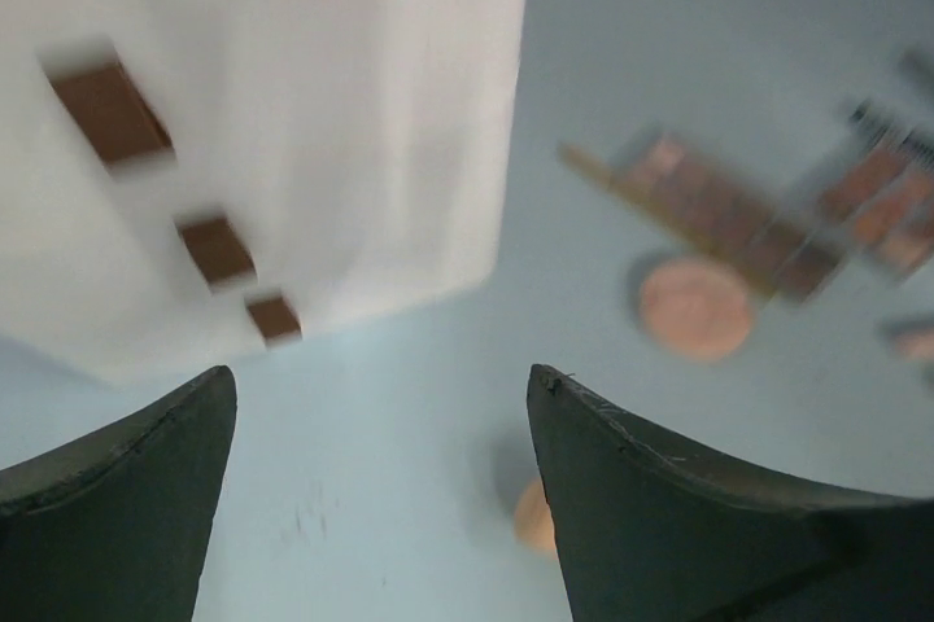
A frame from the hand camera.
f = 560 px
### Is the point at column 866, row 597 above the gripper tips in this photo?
No

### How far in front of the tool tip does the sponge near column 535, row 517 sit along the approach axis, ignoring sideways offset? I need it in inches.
0.3 in

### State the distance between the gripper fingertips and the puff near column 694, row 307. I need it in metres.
0.233 m

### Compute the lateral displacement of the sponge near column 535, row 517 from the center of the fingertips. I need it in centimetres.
Right by 7.0 cm

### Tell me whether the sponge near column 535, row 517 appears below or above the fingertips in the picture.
Below

